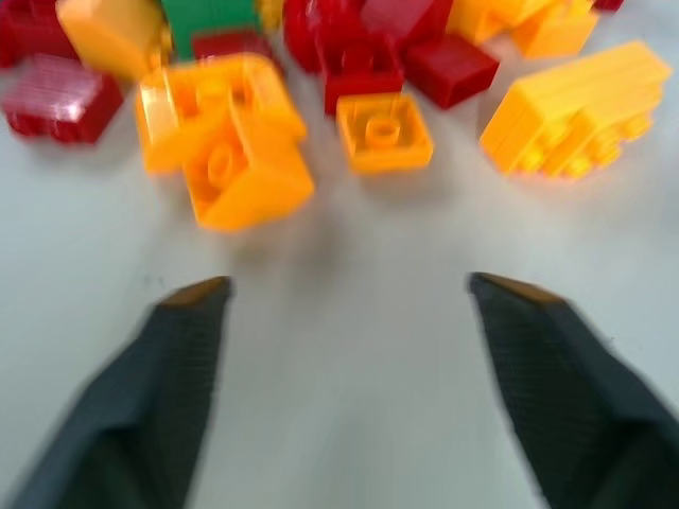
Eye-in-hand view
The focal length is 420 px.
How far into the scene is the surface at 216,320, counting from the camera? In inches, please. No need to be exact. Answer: Maybe 4 in.
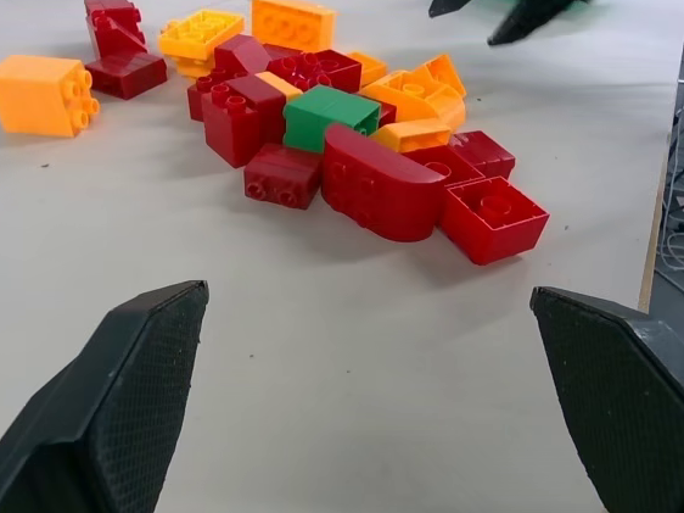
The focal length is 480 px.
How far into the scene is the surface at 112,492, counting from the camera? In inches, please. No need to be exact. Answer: Maybe 2 in.
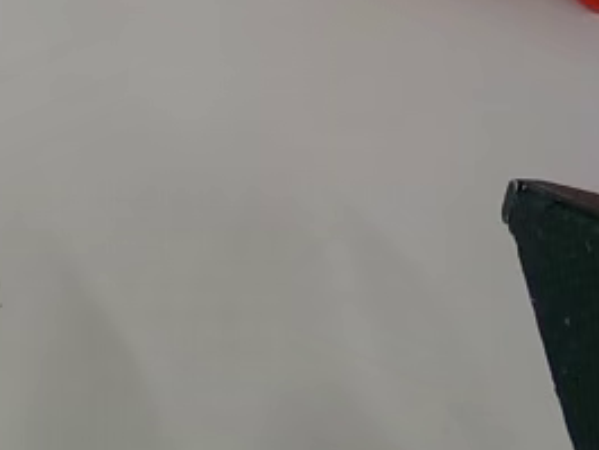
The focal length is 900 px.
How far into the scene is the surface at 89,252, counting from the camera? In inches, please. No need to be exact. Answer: Maybe 8 in.
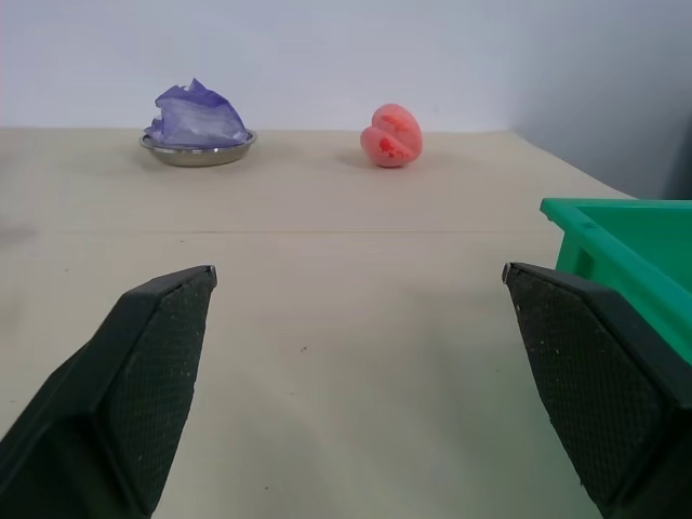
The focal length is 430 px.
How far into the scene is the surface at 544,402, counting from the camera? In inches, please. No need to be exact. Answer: Maybe 3 in.
